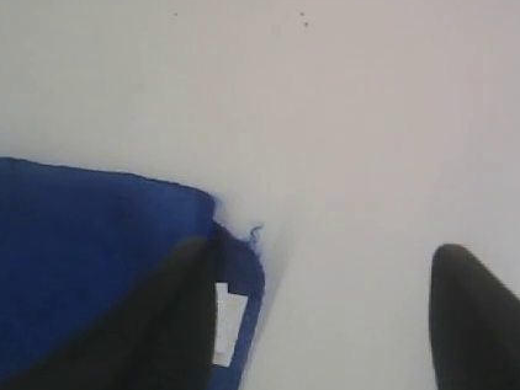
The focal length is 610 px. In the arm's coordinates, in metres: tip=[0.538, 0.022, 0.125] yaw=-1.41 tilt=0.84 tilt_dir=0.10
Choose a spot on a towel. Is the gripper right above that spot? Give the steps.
Towel: at (43, 251)
Going straight down, the gripper lands at: (290, 361)
Offset right in the picture ≈ -0.094 m
Offset up in the picture ≈ 0.037 m
Picture right, in the arm's axes = (cos(yaw), sin(yaw)) = (cos(-1.41), sin(-1.41)) = (0.160, -0.987)
Picture up, in the arm's axes = (-sin(yaw), cos(yaw)) = (0.987, 0.160)
Move = offset right × picture right + offset up × picture up = -0.094 × (0.160, -0.987) + 0.037 × (0.987, 0.160) = (0.021, 0.099) m
New position = tip + move = (0.538, 0.022) + (0.021, 0.099) = (0.559, 0.121) m
Distance to move = √(0.021² + 0.099²) = 0.101 m
Lined up (within 0.02 m)? 0.101 ≥ 0.02, so no
